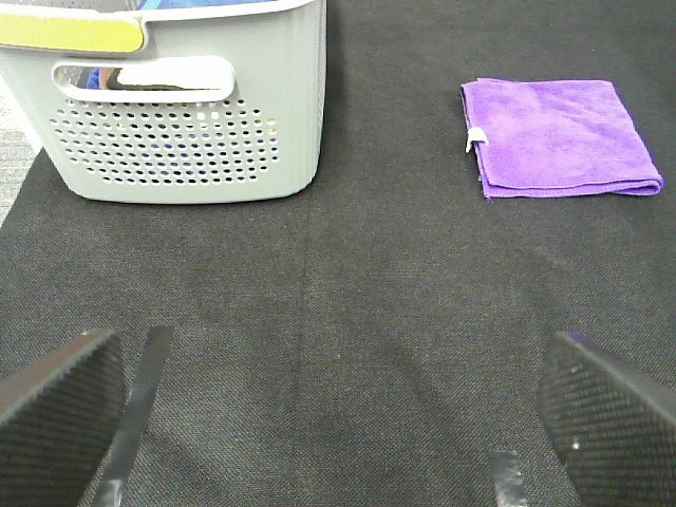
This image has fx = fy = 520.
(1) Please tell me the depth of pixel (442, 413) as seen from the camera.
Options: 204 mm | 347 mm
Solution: 347 mm
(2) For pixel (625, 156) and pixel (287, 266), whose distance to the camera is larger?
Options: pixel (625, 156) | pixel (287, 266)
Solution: pixel (625, 156)
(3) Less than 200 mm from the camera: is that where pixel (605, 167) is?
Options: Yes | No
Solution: No
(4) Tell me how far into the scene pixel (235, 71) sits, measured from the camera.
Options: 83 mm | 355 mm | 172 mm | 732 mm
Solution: 355 mm
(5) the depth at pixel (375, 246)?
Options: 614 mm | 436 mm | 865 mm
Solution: 436 mm
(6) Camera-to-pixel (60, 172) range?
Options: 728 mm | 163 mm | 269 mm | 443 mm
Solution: 443 mm
